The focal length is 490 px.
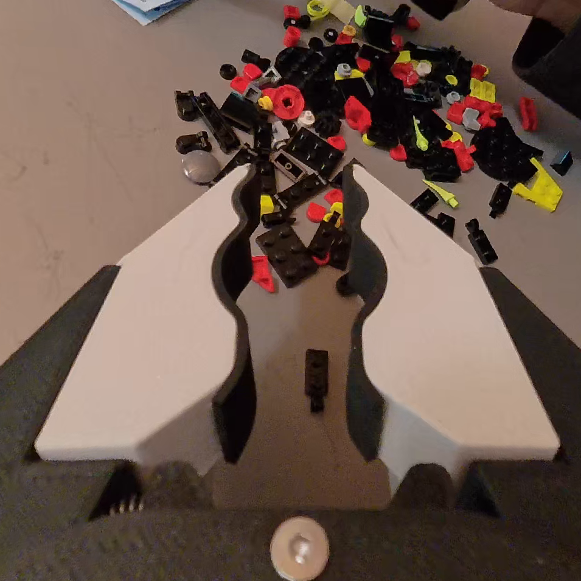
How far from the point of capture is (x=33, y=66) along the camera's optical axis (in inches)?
7.72

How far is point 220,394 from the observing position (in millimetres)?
74

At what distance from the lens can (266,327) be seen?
0.191 m

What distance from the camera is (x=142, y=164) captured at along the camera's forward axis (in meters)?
0.197

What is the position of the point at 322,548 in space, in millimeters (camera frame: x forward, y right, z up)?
(57, 4, -26)

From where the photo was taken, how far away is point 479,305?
86mm

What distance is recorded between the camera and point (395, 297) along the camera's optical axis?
0.288ft

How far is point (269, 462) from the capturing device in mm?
178

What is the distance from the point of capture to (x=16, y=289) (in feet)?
0.558

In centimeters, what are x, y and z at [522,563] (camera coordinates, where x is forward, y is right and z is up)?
(5.3, 2.4, -2.7)

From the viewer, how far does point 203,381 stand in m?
0.075
